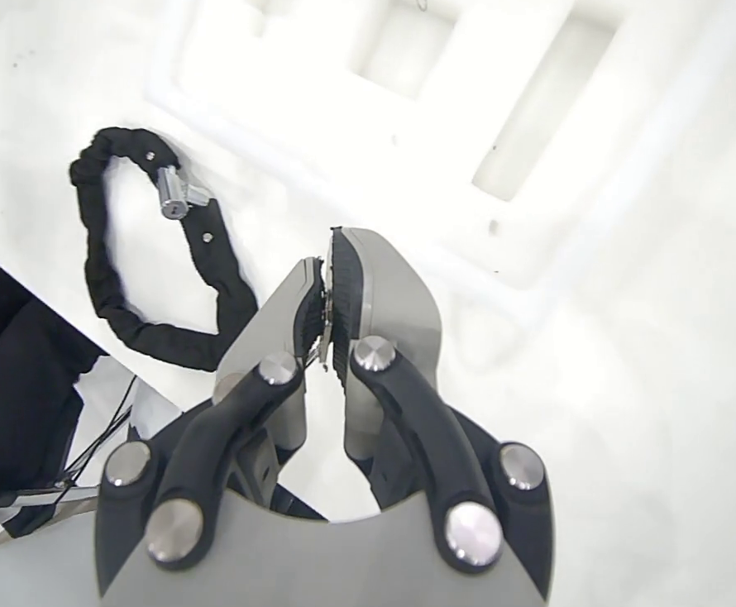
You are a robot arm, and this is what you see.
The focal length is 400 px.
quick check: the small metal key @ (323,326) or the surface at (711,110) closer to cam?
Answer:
the small metal key @ (323,326)
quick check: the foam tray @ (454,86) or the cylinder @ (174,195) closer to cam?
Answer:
the foam tray
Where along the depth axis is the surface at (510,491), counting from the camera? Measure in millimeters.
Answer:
72 millimeters
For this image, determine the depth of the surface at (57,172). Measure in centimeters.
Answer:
36.5 centimeters
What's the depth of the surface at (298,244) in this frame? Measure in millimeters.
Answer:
296 millimeters
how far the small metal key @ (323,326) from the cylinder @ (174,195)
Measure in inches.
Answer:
8.5 inches
